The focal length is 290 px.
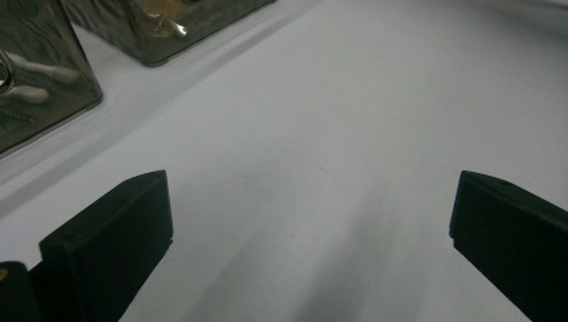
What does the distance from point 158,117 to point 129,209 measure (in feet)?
0.386

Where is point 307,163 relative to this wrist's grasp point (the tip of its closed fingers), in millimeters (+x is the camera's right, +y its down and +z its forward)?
(3, -6, 50)

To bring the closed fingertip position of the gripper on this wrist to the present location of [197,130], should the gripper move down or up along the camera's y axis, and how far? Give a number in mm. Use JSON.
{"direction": "up", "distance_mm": 25}

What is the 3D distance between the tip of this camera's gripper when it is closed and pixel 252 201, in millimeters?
43

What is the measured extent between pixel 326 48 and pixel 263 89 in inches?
2.87

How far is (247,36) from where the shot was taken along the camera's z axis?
231 mm

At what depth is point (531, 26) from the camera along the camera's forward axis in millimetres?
291

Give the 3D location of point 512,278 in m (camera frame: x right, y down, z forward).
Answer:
(0.052, 0.027, 0.066)

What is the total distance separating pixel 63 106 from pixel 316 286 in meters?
0.162

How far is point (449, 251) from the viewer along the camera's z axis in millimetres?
140

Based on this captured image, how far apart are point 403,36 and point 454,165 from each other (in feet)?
0.460

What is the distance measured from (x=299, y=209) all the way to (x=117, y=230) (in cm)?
9.4

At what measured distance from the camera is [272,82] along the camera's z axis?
0.660 feet

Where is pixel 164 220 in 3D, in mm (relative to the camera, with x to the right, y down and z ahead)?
(-35, 17, 83)

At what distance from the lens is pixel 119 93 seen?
18.1 centimetres

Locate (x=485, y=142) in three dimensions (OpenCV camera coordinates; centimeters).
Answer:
(13.1, -1.2, 18.7)

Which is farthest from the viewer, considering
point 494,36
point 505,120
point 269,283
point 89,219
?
point 494,36

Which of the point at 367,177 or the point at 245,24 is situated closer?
the point at 367,177

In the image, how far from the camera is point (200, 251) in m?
0.129

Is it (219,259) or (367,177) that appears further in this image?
(367,177)

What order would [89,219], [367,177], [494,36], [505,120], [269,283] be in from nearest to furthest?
[89,219] → [269,283] → [367,177] → [505,120] → [494,36]

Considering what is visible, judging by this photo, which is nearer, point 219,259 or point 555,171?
point 219,259

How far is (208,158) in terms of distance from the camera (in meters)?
0.158

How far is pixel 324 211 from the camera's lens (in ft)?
0.481

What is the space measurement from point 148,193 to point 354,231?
9.9cm

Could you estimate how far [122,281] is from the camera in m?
0.066

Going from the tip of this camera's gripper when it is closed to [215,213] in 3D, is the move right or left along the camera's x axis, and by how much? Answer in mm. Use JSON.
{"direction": "left", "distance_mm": 43}
